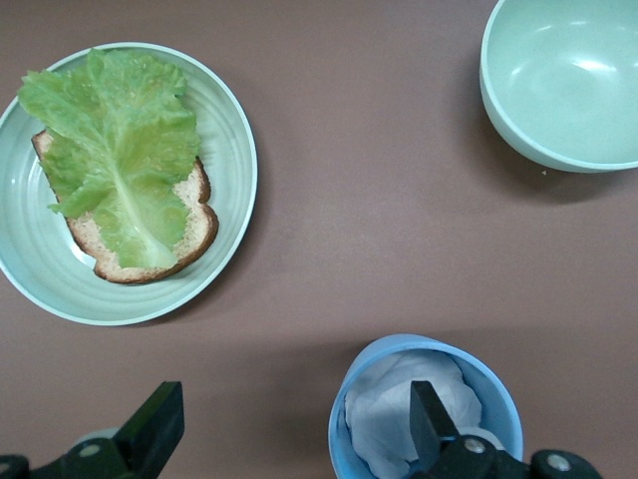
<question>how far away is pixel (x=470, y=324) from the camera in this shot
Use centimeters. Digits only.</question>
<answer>26</answer>
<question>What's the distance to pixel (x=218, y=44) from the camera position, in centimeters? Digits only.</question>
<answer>30</answer>
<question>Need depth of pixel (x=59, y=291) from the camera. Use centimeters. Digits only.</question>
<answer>27</answer>
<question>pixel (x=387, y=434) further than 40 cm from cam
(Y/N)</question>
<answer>N</answer>
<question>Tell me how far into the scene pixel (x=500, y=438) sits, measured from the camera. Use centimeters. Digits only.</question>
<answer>18</answer>
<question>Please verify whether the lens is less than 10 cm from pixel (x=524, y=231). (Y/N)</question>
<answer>N</answer>
